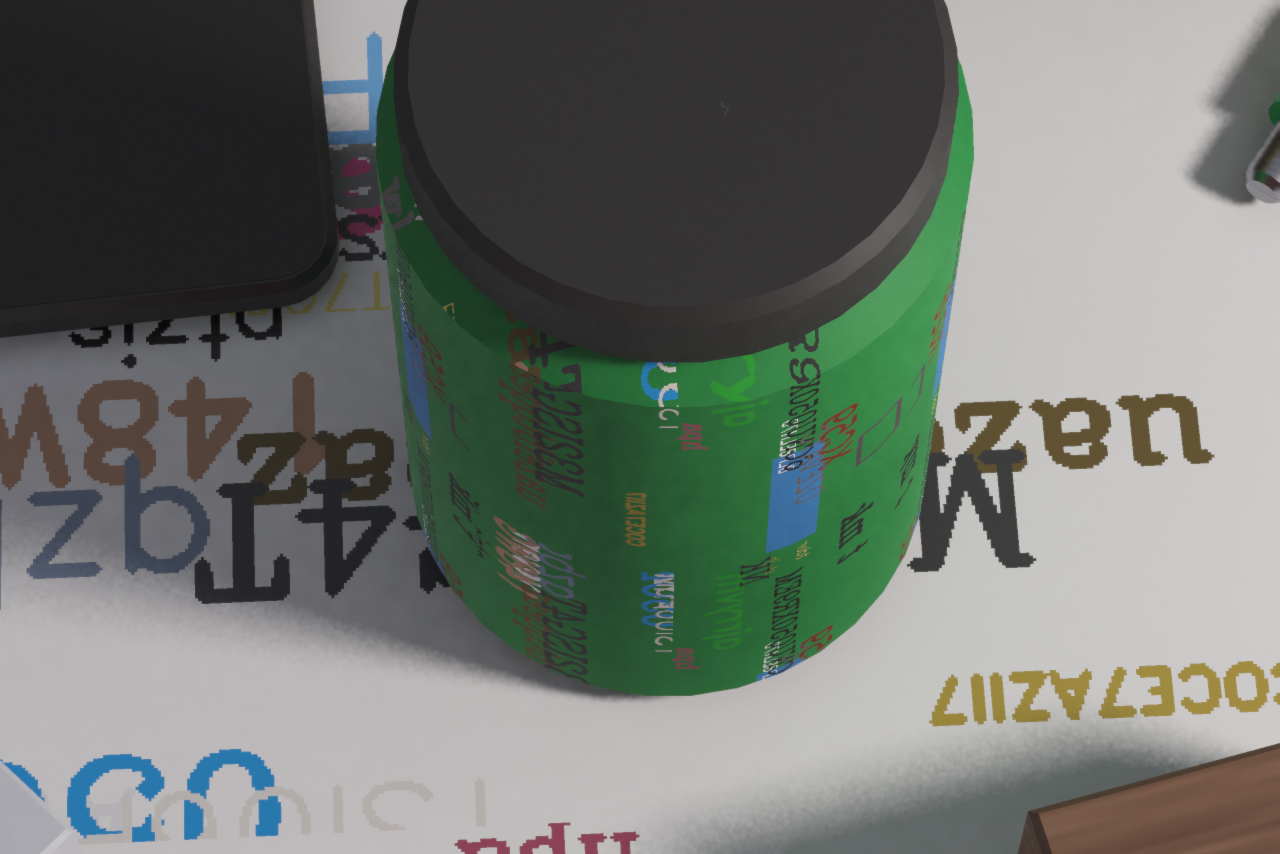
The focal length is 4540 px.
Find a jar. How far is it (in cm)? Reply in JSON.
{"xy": [671, 316], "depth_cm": 58.9}
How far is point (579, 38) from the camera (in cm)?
60.5
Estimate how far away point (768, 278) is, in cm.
59.1
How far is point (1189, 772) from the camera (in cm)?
65.6
